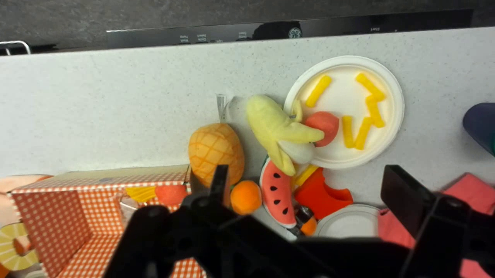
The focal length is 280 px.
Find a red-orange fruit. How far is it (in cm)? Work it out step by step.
Position in the image: (325, 127)
Edge pixels: (316, 112), (331, 141)
Apparent size = sqrt((331 - 316)^2 + (141 - 112)^2) = 33 px
True size: about 4.6 cm
Depth = focal length * true size / apparent size = 280 * 4.6 / 33 = 39.0 cm
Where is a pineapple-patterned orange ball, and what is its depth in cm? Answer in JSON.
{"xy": [214, 149], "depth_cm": 39.0}
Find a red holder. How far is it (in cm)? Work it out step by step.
Position in the image: (321, 194)
Edge pixels: (306, 180), (339, 210)
Apparent size = sqrt((339 - 306)^2 + (210 - 180)^2) = 45 px
True size: about 7.5 cm
Depth = focal length * true size / apparent size = 280 * 7.5 / 45 = 46.7 cm
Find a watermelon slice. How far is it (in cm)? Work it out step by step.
Position in the image: (277, 197)
Edge pixels: (261, 195), (291, 192)
Apparent size = sqrt((291 - 261)^2 + (195 - 192)^2) = 30 px
True size: about 4.8 cm
Depth = focal length * true size / apparent size = 280 * 4.8 / 30 = 44.8 cm
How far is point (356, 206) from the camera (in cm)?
49.5
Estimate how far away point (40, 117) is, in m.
0.473
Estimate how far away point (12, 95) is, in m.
0.461
